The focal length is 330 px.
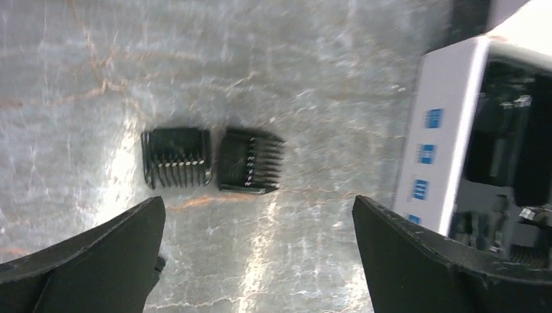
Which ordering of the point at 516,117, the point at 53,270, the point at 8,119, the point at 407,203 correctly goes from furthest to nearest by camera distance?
the point at 516,117 > the point at 407,203 > the point at 8,119 > the point at 53,270

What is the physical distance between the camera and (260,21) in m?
0.255

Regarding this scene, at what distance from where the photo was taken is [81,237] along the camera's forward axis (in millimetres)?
95

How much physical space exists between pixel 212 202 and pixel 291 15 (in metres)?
0.159

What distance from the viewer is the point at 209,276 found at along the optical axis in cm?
25.8

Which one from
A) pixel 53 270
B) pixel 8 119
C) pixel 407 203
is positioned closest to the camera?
pixel 53 270

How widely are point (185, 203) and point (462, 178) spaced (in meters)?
0.211

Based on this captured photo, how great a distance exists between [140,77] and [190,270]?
0.150m

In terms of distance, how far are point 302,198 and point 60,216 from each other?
0.182 meters

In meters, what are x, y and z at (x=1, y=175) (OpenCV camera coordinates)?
(-0.186, 0.013, 0.212)

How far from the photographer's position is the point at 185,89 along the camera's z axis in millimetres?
243

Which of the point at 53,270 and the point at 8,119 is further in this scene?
the point at 8,119

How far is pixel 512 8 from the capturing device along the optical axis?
231 millimetres

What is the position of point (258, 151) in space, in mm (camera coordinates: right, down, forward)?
(-14, -4, 256)

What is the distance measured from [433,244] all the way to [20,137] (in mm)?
251

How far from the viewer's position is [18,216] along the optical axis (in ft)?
0.711

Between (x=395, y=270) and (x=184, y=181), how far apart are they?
17.6cm

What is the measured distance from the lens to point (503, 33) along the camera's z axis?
0.242 m

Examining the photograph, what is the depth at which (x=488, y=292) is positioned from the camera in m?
0.063

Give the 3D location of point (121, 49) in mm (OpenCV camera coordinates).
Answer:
(-109, -76, 228)

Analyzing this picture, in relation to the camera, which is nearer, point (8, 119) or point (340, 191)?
point (8, 119)

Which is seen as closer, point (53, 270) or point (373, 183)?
point (53, 270)

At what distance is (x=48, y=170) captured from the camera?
22.0cm
